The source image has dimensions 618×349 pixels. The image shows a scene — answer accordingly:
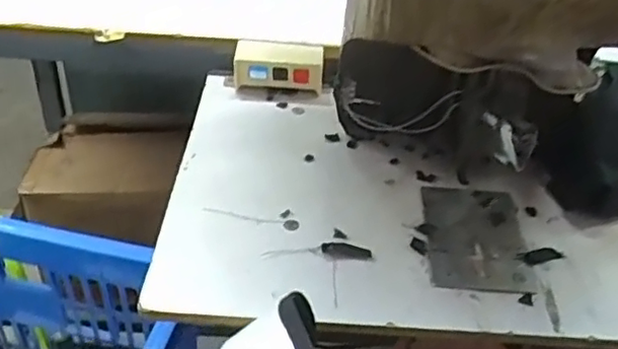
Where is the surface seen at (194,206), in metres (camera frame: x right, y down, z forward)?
(-0.113, 0.031, 0.647)

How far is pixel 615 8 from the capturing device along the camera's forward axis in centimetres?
45.6

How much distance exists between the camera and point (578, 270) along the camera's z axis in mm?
610

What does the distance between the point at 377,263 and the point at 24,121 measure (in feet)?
5.087

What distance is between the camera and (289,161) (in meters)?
0.703

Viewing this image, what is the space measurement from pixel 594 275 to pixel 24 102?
65.46 inches

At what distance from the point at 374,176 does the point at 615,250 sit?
9.78 inches

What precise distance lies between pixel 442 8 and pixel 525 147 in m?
0.126

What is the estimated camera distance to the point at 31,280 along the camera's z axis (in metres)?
0.991

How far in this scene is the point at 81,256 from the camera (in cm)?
88.0

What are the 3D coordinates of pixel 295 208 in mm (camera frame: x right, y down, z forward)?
(-14, 34, 648)

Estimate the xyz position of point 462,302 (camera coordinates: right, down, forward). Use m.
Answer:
(0.129, 0.108, 0.552)

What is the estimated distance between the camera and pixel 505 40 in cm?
49.0

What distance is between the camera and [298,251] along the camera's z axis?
605 mm

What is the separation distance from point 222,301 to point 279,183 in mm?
160

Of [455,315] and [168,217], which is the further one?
[168,217]

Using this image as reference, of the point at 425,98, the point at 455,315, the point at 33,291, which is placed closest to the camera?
the point at 455,315

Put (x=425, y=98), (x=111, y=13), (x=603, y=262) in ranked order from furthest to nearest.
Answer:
(x=111, y=13) → (x=425, y=98) → (x=603, y=262)

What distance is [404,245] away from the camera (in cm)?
61.8

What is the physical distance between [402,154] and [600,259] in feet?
0.746

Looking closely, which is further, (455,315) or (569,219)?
(569,219)

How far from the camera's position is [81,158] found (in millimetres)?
1258
